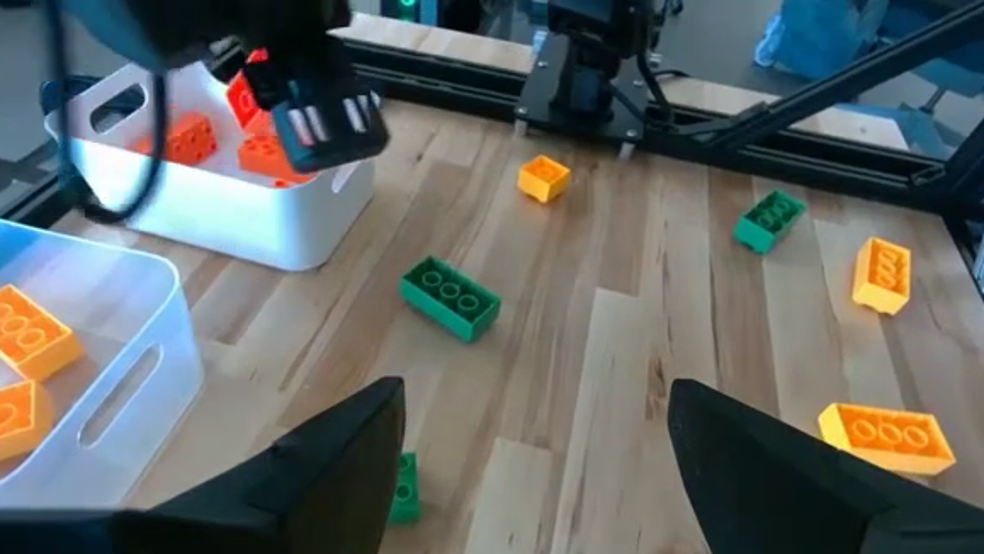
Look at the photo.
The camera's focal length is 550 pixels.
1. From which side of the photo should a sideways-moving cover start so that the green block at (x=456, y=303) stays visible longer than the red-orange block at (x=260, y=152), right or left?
Left
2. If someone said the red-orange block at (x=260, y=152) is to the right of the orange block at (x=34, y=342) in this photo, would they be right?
Yes
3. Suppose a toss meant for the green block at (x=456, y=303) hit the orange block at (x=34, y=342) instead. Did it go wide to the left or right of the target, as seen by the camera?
Left
